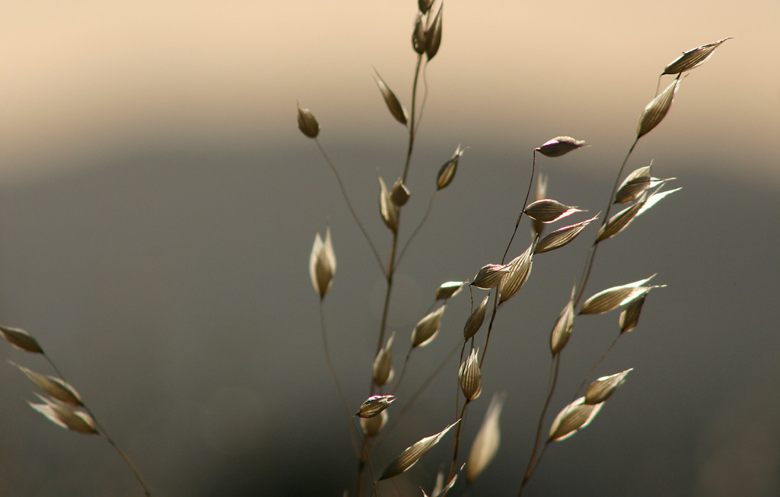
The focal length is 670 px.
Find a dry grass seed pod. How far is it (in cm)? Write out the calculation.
Location: (413, 454)
Edge pixels: (380, 479), (459, 420)
Span in the image = sqrt((459 - 380)**2 + (479 - 420)**2) = 99 px
Physical span ~ 1.1 cm
Distance from the camera = focal length * physical span / span in the image = 670 * 1.1 / 99 = 7.4 cm
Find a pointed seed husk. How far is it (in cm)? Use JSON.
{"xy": [485, 440], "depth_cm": 6.7}
